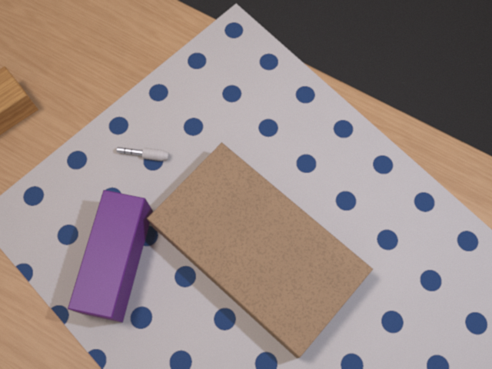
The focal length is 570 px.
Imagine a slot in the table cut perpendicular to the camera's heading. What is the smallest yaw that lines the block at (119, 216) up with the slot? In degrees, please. 78 degrees
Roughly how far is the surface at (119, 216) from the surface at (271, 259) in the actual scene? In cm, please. 15 centimetres
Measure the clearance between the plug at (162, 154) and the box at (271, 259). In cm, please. 4 centimetres
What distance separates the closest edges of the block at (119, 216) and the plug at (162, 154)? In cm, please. 5 centimetres
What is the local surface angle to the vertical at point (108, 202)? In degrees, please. 90 degrees
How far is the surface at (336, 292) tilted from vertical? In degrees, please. 90 degrees
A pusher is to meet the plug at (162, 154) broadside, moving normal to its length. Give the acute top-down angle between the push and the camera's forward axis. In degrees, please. 8 degrees
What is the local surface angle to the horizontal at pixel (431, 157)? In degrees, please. 0 degrees
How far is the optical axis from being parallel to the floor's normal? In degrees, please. 18 degrees
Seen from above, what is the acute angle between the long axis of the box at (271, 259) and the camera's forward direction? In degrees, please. 46 degrees
